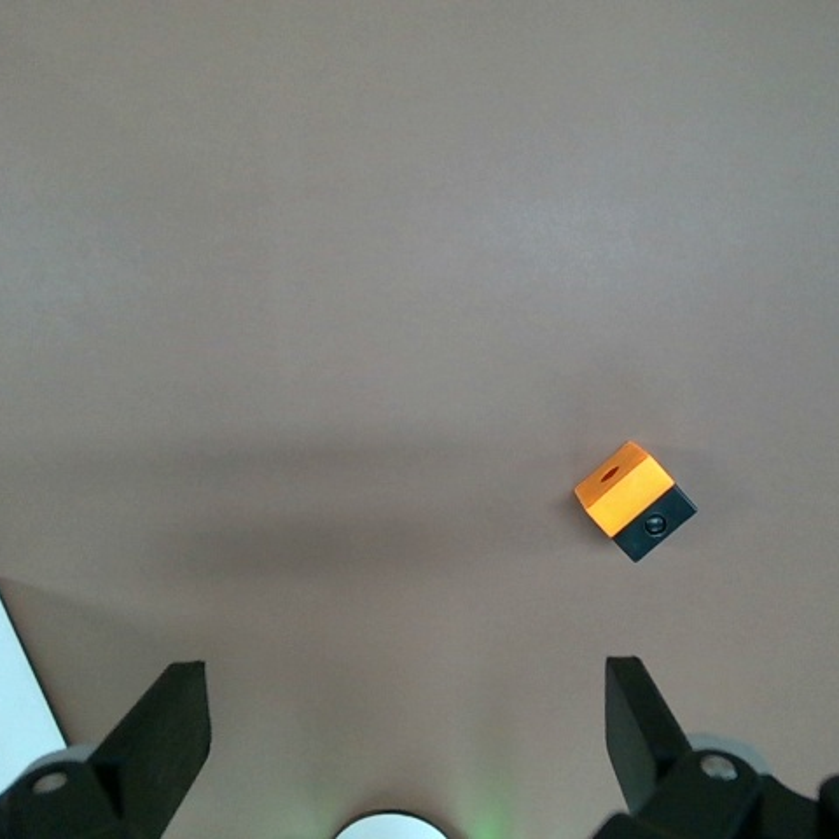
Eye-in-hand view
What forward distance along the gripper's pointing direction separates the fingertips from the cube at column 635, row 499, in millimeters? 399 millimeters
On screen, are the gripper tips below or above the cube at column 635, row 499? below
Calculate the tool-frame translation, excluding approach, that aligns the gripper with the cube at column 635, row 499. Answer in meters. right 0.17 meters, down 0.05 meters
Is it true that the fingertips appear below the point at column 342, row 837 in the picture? no
